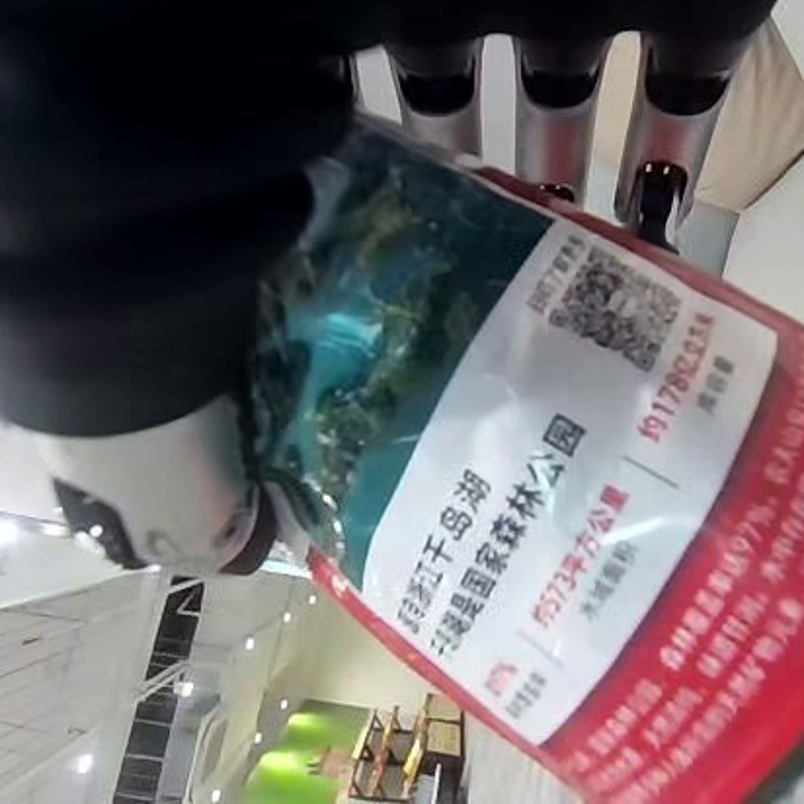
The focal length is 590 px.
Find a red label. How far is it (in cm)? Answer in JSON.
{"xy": [662, 510], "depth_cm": 6.3}
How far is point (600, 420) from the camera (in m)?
0.066
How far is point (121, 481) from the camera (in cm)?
6.6
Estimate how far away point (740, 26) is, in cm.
8.0
